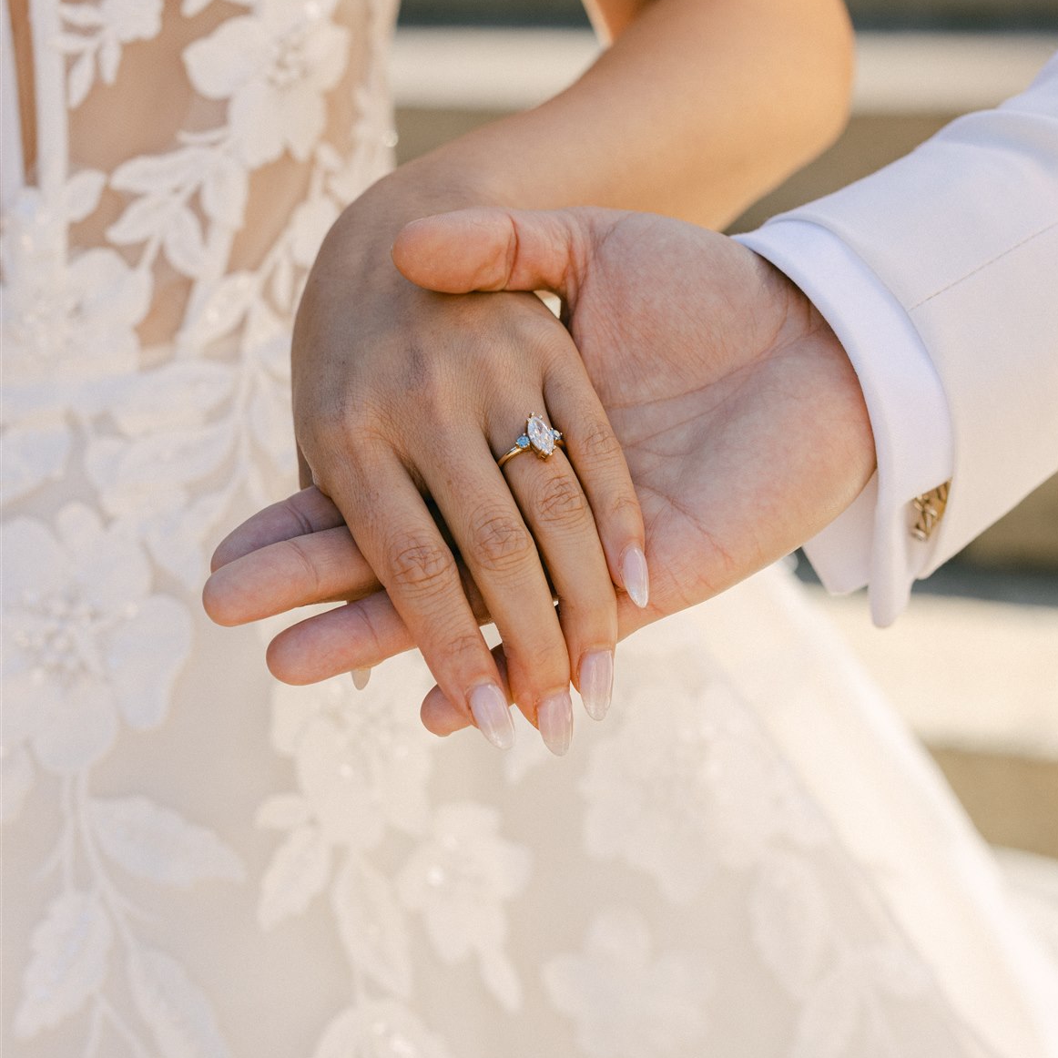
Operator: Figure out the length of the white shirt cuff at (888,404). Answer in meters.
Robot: I'd put the white shirt cuff at (888,404) at 0.105 meters.
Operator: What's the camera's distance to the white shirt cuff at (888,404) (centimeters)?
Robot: I'd estimate 66.4 centimeters.
